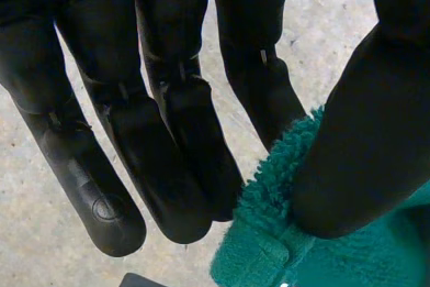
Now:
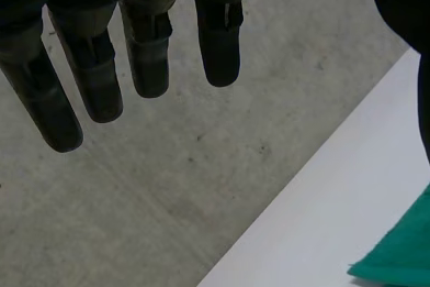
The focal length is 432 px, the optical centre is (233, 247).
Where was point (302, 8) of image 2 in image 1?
out of view
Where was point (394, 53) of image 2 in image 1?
out of view
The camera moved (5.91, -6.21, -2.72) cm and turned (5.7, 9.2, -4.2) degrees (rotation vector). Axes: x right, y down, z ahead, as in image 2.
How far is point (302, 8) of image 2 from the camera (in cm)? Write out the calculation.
Match in image 1: out of view, so can't triangulate
Depth ≈ 78.2 cm
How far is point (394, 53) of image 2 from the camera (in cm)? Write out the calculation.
Match in image 1: out of view, so can't triangulate
Depth ≈ 86.2 cm
